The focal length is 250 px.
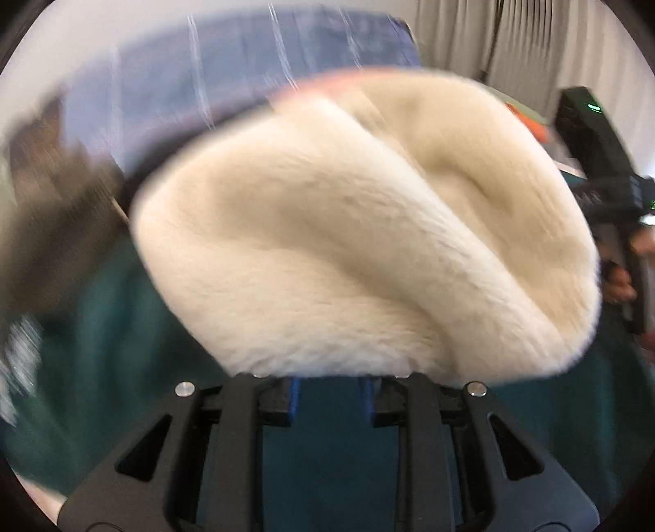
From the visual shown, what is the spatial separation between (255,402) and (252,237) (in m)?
0.060

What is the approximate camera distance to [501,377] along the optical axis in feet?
0.235

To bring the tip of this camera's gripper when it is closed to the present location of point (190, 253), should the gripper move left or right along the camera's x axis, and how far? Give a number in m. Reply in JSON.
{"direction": "left", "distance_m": 0.055}

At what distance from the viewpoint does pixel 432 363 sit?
3.14 inches

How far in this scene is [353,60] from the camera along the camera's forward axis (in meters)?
0.762

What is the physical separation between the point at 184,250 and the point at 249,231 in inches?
1.19

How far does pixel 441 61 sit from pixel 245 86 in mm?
1153

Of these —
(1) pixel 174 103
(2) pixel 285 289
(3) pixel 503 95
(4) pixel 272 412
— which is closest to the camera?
(4) pixel 272 412

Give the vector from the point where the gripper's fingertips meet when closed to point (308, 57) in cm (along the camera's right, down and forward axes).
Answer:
(-7.1, -77.5, 57.2)

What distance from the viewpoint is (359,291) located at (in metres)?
0.087

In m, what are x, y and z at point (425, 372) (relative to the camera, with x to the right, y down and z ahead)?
(0.035, 0.040, 0.079)

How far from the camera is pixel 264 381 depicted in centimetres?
7.3

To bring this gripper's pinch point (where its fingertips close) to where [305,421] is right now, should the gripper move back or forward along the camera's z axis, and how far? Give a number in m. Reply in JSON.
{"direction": "back", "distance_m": 0.023}

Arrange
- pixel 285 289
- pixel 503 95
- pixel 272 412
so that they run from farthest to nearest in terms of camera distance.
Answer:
pixel 503 95
pixel 285 289
pixel 272 412

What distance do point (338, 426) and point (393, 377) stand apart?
5.5 centimetres

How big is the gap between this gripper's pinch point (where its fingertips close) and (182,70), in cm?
92.3

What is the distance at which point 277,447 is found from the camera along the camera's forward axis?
0.321 feet

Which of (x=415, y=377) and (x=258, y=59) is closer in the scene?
(x=415, y=377)

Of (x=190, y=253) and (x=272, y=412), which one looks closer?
(x=272, y=412)

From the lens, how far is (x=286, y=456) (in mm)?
95

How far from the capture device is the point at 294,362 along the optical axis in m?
0.078

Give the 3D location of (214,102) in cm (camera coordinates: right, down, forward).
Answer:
(-35.9, -49.8, 62.9)

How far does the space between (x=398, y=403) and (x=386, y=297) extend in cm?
3.7

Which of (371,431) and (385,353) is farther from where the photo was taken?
(371,431)

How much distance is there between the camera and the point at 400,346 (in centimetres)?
8.0

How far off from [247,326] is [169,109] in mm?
844

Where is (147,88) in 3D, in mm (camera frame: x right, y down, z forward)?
(-591, -563, 517)
